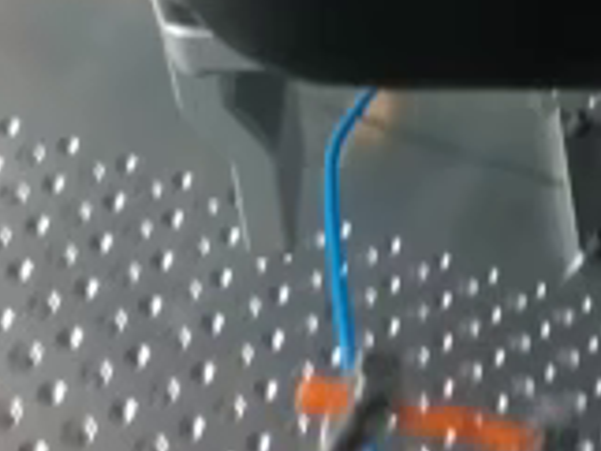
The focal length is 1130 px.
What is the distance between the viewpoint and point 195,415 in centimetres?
33.8

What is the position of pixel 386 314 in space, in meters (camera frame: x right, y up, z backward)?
(0.030, -0.031, -0.391)

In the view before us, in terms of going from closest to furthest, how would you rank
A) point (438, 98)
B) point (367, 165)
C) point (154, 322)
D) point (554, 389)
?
point (154, 322), point (554, 389), point (367, 165), point (438, 98)

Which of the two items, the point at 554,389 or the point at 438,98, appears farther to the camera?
the point at 438,98

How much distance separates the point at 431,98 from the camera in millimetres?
492

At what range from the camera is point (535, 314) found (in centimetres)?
41.6

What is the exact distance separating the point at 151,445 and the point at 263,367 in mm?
46

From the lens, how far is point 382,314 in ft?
1.281

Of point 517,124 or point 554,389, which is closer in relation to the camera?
point 554,389

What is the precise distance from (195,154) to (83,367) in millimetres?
106

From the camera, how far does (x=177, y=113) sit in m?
0.428

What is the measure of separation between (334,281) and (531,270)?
93 millimetres

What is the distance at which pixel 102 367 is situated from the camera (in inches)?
13.41

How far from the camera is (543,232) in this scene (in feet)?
1.484

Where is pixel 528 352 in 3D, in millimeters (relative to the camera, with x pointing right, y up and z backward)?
(81, -45, -401)

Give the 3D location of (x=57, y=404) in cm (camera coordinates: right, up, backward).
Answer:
(-6.7, -4.9, -32.6)

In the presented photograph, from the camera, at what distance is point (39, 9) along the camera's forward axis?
1.457ft

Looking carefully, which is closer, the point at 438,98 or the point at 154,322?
the point at 154,322

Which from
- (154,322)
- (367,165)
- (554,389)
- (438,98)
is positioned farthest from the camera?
(438,98)

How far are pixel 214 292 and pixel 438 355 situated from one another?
79mm

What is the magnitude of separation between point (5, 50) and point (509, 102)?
0.722 feet

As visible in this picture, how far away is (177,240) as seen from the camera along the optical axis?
0.383 meters

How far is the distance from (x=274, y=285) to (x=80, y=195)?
0.231 ft
